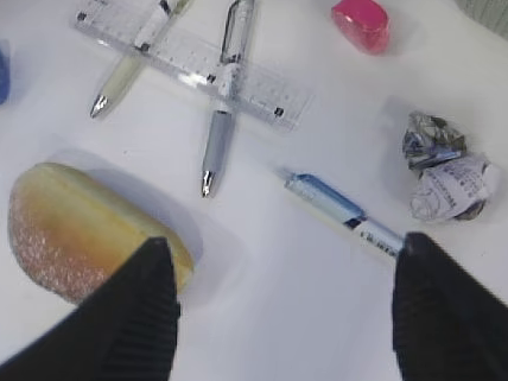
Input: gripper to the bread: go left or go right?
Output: Left.
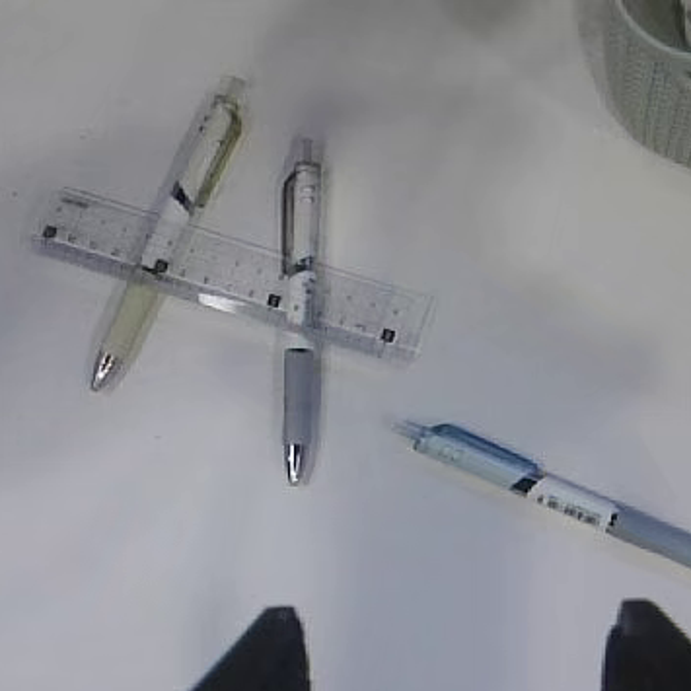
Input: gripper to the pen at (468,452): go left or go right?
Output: Right.
